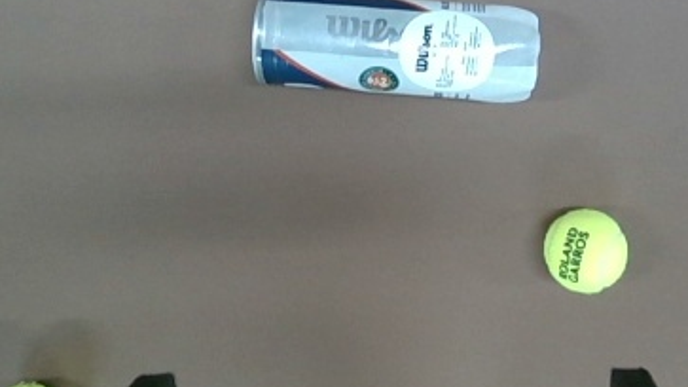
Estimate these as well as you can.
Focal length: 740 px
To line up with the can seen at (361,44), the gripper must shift left.
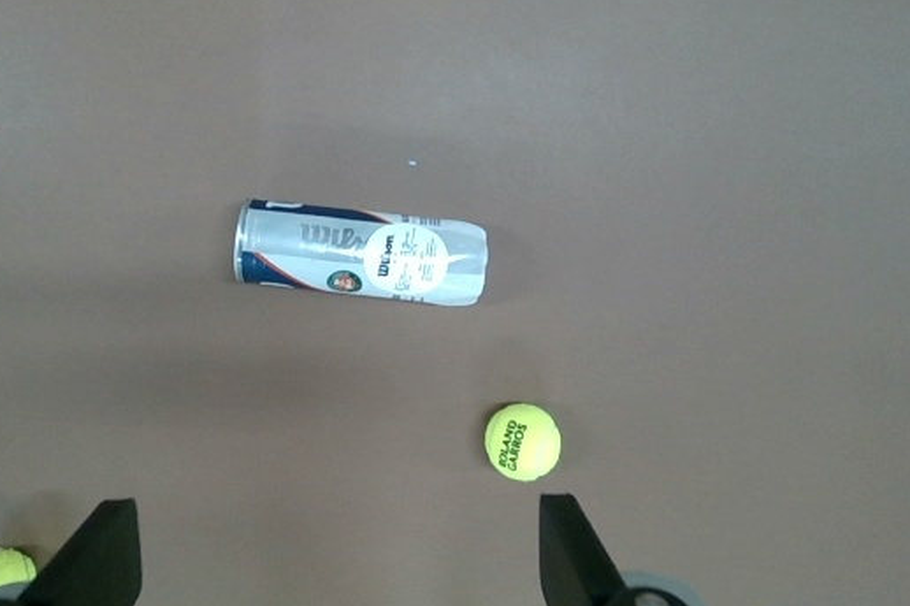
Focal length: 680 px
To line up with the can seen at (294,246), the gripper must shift left.
